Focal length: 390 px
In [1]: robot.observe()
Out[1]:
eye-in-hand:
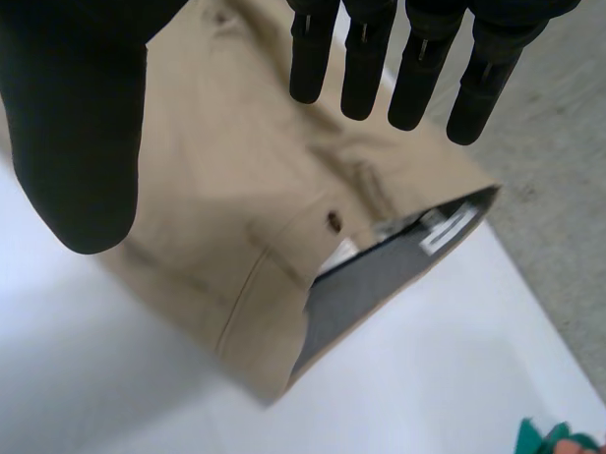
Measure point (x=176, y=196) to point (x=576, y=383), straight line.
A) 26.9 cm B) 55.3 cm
B
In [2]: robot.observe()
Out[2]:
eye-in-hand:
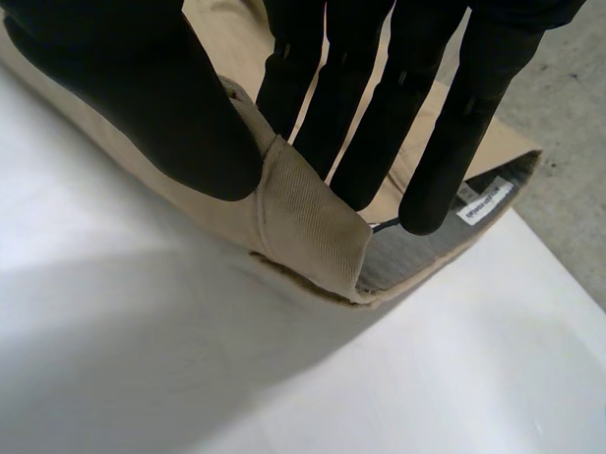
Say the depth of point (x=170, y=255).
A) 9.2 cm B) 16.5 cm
B
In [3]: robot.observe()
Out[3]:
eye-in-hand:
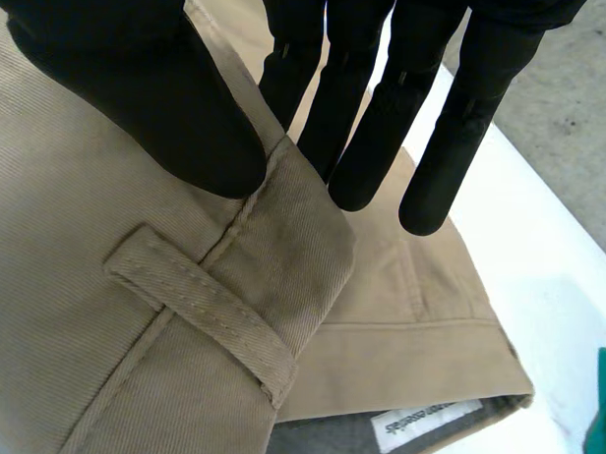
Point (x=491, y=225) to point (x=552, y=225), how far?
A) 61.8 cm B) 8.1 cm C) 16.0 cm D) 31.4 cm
C
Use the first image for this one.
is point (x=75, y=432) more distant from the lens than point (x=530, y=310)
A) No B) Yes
A
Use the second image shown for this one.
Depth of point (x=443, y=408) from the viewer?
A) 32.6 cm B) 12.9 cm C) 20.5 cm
C
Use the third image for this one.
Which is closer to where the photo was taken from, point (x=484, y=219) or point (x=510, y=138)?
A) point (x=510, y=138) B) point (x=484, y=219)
B
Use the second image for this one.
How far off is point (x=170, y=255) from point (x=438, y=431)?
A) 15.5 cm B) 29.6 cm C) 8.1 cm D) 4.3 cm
A
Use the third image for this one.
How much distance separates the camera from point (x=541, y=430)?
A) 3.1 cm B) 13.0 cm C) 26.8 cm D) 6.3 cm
C
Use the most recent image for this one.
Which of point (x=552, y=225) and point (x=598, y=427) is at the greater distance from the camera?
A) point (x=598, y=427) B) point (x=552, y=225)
B
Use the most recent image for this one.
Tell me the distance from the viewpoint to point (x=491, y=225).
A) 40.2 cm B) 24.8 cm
A
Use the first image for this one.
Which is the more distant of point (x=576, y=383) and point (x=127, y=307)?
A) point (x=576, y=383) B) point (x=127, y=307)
A
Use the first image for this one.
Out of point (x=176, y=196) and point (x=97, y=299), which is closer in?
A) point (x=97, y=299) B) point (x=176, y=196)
A
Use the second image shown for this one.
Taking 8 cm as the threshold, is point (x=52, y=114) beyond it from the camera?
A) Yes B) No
A
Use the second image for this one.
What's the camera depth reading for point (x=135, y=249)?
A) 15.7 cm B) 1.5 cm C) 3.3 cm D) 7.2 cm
A
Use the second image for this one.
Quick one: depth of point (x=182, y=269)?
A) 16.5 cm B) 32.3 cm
A
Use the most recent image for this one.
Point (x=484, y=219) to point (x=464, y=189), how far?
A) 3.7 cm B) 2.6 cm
A
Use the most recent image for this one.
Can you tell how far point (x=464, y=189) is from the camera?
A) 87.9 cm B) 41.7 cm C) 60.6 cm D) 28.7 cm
B
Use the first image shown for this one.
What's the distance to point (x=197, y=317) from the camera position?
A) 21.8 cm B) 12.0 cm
A
